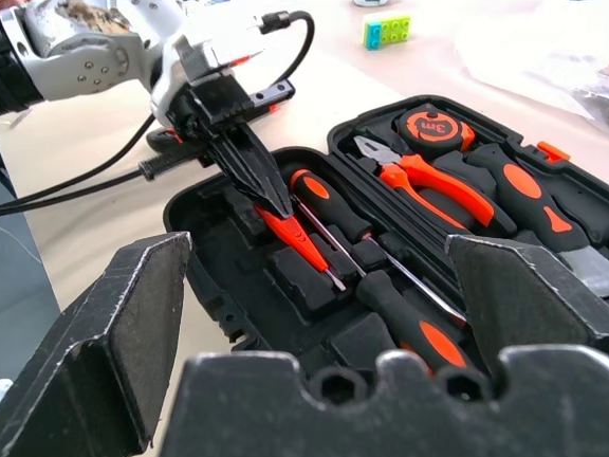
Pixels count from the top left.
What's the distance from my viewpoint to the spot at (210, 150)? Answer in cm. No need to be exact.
28 cm
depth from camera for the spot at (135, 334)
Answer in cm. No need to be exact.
7 cm
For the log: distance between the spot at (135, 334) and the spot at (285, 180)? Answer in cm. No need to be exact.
27 cm
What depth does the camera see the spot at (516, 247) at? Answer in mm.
76 mm
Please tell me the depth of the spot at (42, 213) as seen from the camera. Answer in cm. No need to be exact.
33 cm
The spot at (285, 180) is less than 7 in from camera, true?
no
